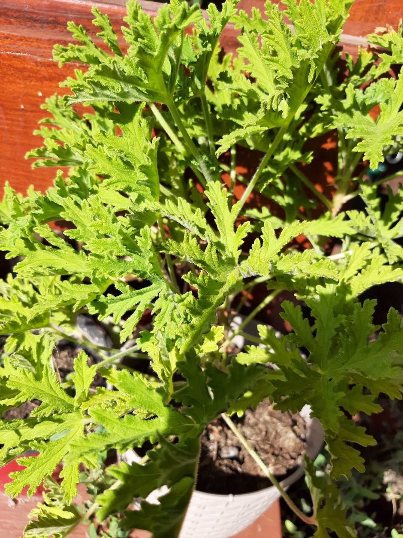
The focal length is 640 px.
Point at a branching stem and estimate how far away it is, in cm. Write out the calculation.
Pixel: (262, 166)
Edge pixels: (237, 214), (290, 118)
Span in pixels = √((290 − 237)² + (214 − 118)²) = 110 px
Real span ≈ 7.0 cm
Distance = focal length × real span ÷ span in pixels = 640 × 7.0 ÷ 110 = 40.7 cm
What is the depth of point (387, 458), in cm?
60.4
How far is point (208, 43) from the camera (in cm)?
38.9
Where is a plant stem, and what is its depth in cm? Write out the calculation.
Pixel: (267, 472)
Edge pixels: (222, 414), (317, 525)
Span in pixels = √((317 − 222)² + (525 − 414)²) = 146 px
Real span ≈ 10.0 cm
Distance = focal length × real span ÷ span in pixels = 640 × 10.0 ÷ 146 = 43.8 cm
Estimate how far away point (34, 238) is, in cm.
41.6
